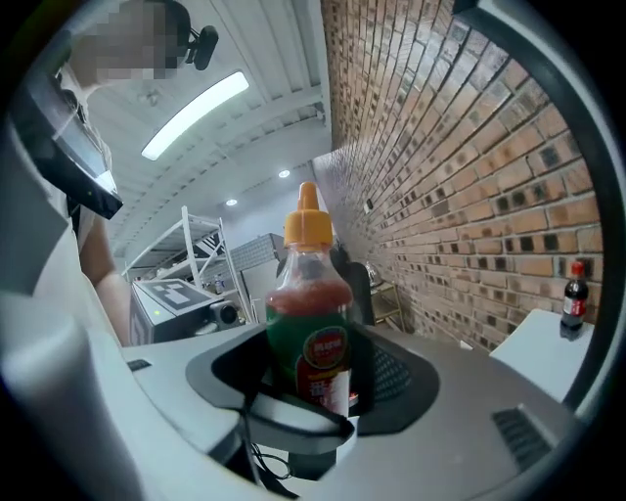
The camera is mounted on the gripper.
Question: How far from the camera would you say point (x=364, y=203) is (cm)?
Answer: Approx. 147.1 centimetres

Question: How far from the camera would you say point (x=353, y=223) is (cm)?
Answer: Approx. 223.5 centimetres

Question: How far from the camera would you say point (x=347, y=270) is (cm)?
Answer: Approx. 69.3 centimetres

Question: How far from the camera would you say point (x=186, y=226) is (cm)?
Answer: Approx. 122.9 centimetres

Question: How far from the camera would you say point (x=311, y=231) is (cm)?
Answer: Approx. 9.0 centimetres

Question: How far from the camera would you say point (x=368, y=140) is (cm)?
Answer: Approx. 85.6 centimetres

